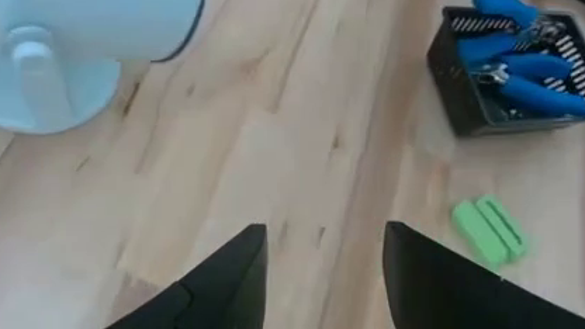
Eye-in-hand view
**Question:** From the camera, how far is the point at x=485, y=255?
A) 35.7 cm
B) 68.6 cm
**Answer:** A)

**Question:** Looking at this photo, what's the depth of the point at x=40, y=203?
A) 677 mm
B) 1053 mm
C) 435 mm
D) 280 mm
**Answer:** D)

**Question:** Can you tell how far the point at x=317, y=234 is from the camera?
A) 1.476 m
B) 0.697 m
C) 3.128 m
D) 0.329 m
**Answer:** D)

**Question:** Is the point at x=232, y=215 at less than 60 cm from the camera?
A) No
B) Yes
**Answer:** B)

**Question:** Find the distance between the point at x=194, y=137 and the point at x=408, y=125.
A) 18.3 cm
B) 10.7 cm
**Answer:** A)

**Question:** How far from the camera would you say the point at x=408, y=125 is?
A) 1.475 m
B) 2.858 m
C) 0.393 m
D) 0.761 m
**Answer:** C)

